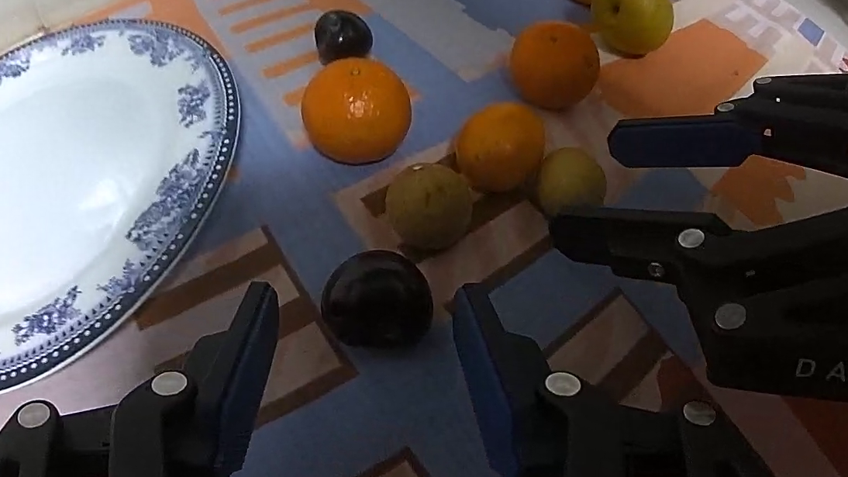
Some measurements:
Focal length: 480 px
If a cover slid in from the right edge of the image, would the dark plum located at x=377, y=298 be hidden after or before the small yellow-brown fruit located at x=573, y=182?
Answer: After.
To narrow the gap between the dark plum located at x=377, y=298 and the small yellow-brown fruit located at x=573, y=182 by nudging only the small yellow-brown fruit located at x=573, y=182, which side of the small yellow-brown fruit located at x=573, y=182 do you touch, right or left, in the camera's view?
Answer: Right.
